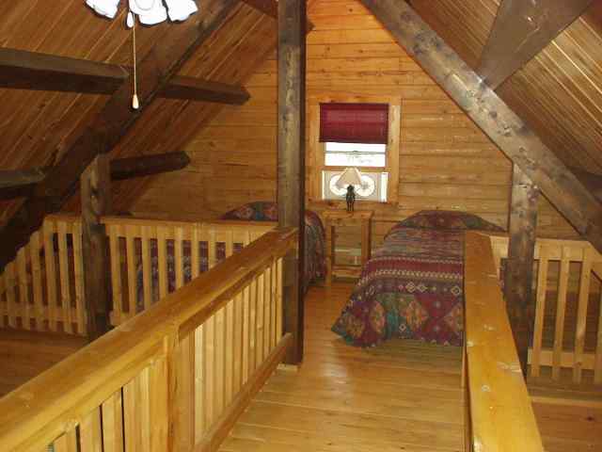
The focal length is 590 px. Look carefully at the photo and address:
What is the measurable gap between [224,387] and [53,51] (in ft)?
6.66

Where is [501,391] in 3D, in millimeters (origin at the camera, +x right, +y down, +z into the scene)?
(484, 398, 1421)

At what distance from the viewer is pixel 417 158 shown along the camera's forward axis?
5738mm

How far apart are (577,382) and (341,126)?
129 inches

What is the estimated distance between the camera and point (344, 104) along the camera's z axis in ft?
18.9

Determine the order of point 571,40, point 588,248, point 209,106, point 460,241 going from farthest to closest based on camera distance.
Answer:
point 209,106 > point 460,241 > point 588,248 > point 571,40

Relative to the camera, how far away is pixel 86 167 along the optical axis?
4.06 metres

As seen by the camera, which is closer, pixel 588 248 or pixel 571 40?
pixel 571 40

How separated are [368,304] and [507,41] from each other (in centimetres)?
193

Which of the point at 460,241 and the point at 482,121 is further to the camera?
the point at 460,241

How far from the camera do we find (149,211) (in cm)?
641

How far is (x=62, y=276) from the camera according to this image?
4.15 metres

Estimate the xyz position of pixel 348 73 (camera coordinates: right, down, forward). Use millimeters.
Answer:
(464, -1484, 5754)

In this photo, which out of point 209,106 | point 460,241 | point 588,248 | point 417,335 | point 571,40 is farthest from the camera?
point 209,106

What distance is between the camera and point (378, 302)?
12.8 ft

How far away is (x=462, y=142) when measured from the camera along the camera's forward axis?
5.62 m

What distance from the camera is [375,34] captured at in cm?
561

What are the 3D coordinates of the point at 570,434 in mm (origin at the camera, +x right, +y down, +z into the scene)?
(1328, 1027, 2902)

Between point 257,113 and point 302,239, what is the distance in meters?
2.92

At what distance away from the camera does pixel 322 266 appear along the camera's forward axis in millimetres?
5496

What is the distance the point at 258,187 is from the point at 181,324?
4.27m

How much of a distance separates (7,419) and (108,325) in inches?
122

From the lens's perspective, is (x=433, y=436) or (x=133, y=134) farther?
(x=133, y=134)
